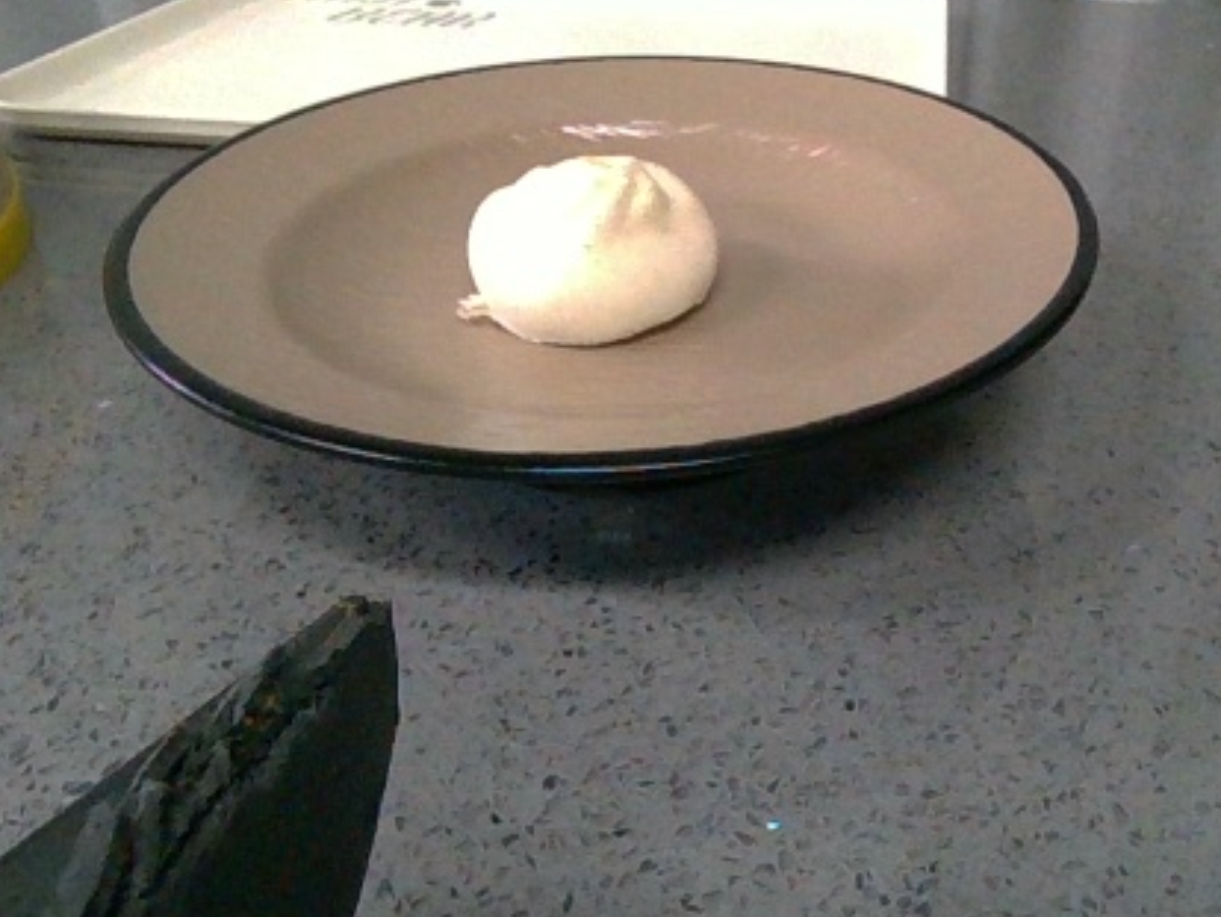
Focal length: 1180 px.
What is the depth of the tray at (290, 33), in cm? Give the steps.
Real size: about 43.4 cm
Edges: (22, 67), (946, 0)
Apparent size = sqrt((946 - 22)^2 + (67 - 0)^2) = 926 px
Depth = focal length * real size / apparent size = 1180 * 43.4 / 926 = 55.3 cm
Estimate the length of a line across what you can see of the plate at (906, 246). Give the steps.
Real size: about 20.9 cm
Edges: (107, 269), (1092, 269)
Apparent size = 1092 - 107 = 985 px
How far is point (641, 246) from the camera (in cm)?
26.8
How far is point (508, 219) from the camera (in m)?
0.267
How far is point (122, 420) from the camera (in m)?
0.282
